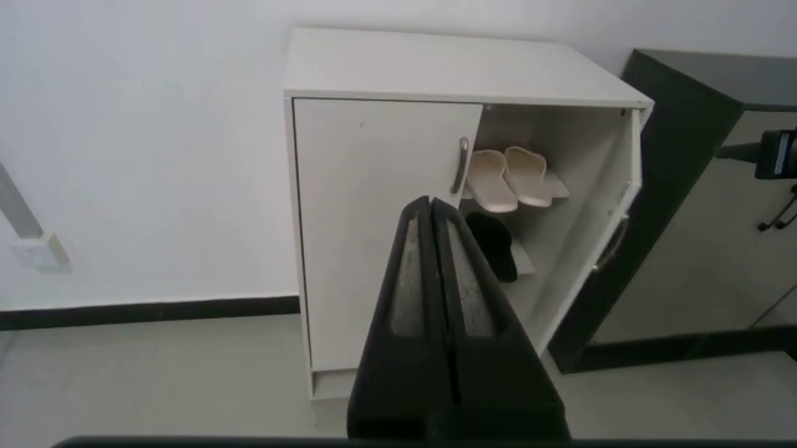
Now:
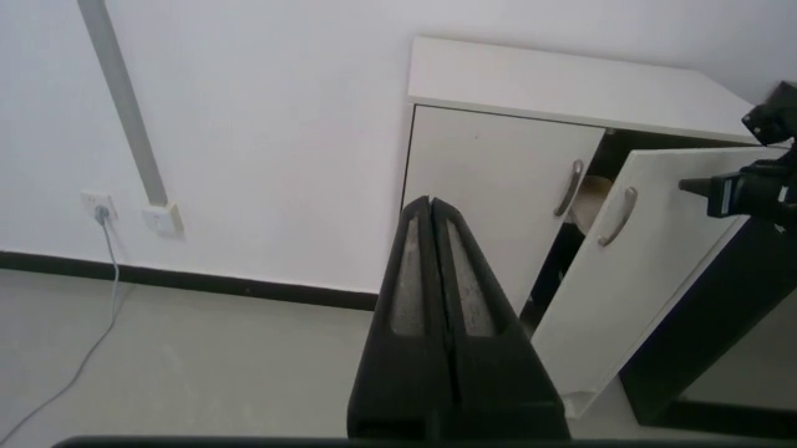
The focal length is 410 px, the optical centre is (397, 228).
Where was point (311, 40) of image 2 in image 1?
[181, 38]
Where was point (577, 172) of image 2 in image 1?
[464, 149]
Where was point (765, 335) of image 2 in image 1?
[648, 275]
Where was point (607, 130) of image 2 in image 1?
[485, 105]
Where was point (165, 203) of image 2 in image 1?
[39, 234]
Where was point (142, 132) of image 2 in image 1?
out of view
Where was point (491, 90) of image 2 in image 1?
[371, 76]
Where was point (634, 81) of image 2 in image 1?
[509, 57]
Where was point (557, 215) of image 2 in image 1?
[453, 193]
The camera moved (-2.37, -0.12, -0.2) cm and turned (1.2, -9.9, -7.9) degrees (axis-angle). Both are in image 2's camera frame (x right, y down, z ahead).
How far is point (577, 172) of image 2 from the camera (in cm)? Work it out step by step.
Match in image 1: (464, 149)
Lens distortion: small
Without the rotation = (464, 149) rotated by (-1.2, 9.9, 7.9) degrees = (549, 170)
Shift in x = 549 - 577 = -28 px
Pixels from centre = 549 - 397 = 152 px
Depth = (focal length * move right - pixels from centre * move ahead) / shift = (410 * (-2.37) - 152 * (-0.2)) / (-28) = (-971.7 - (-30.4)) / (-28) = -941.3 / (-28) = 33.6 cm
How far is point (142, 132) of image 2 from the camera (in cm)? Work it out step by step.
Match in image 1: out of view, so can't triangulate
Depth: about 52.3 cm
